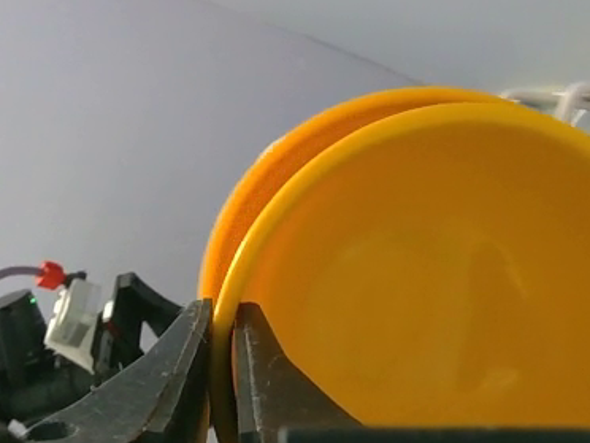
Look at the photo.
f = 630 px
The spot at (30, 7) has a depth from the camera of 79.8 centimeters.
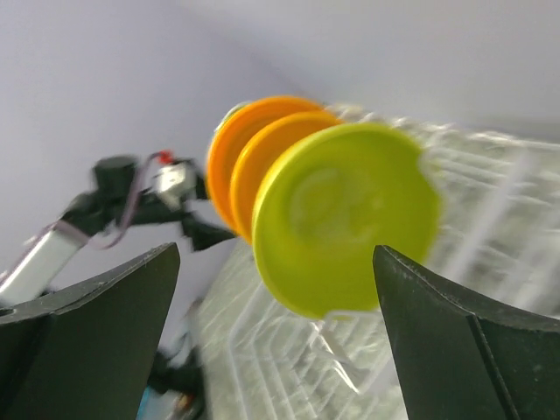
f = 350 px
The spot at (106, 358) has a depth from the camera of 9.2 centimeters.
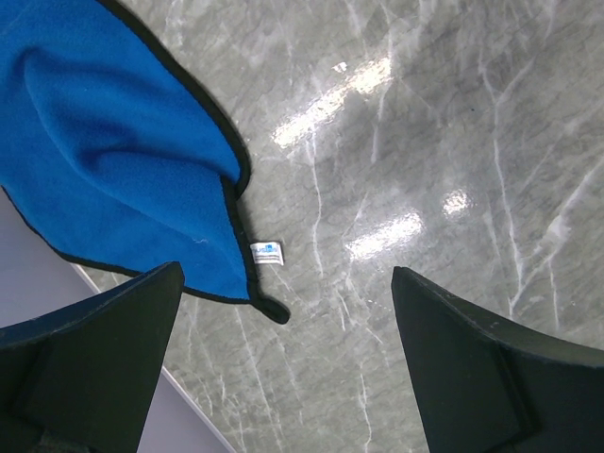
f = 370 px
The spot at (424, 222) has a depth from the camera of 26.7 centimeters.
